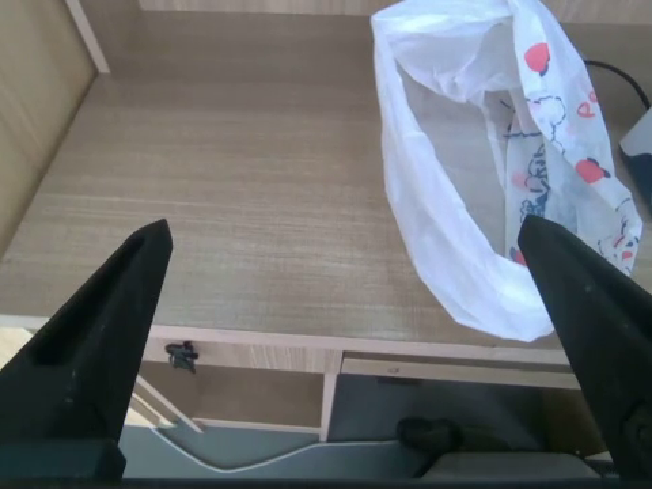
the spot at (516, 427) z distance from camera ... 104 cm.
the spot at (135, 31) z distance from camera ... 60 cm.
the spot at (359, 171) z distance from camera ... 48 cm.
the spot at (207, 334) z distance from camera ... 38 cm.
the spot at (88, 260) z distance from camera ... 41 cm.
